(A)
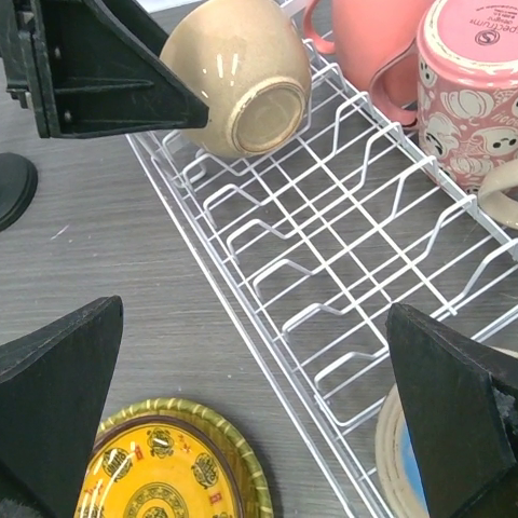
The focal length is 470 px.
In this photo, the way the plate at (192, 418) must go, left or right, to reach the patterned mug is right.
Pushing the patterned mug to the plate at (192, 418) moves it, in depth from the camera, farther
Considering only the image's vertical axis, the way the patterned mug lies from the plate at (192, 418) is up.
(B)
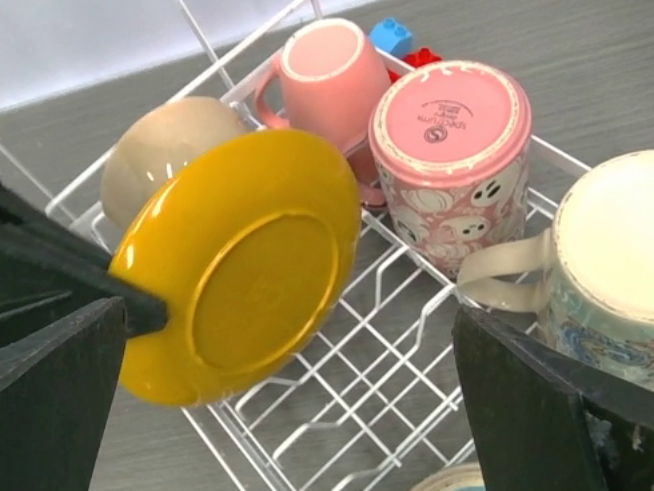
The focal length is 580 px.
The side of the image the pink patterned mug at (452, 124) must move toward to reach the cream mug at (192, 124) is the left.
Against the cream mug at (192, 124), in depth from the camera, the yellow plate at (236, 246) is closer.
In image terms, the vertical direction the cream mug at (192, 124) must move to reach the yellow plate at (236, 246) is down.
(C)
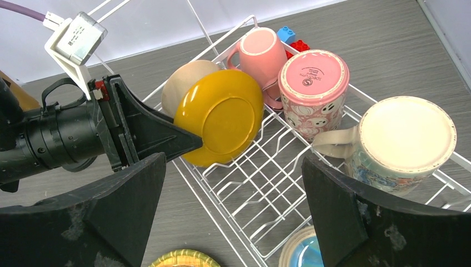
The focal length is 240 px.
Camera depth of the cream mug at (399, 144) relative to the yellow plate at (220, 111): closer.
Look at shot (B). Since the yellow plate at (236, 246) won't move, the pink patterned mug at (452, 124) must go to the left in the image to meet it.
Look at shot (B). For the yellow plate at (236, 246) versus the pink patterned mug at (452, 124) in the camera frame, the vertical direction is down.
